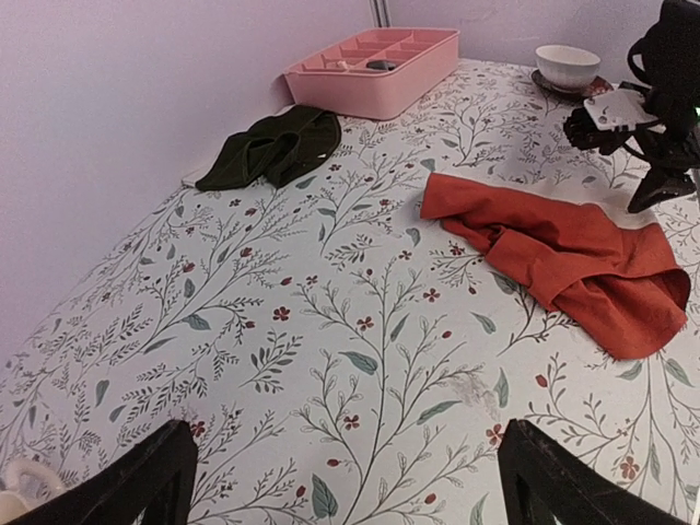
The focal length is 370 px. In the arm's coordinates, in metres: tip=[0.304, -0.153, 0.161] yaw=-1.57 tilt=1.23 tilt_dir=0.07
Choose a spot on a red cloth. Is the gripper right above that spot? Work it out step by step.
Red cloth: at (616, 278)
Going straight down, the gripper lands at: (395, 504)
Error right in the image ≈ 0.202 m
Error up in the image ≈ 0.139 m
Image right, in the arm's axes = (cos(yaw), sin(yaw)) = (cos(-1.57), sin(-1.57)) = (0.001, -1.000)
Image up, in the arm's axes = (-sin(yaw), cos(yaw)) = (1.000, 0.001)
Move = error right · image right + error up · image up = 0.202 · (0.001, -1.000) + 0.139 · (1.000, 0.001) = (0.139, -0.202) m
New position = tip + move = (0.304, -0.153) + (0.139, -0.202) = (0.443, -0.355) m
Distance to move = √(0.139² + (-0.202)²) = 0.245 m
Lined up (within 0.02 m)? 0.245 ≥ 0.02, so no
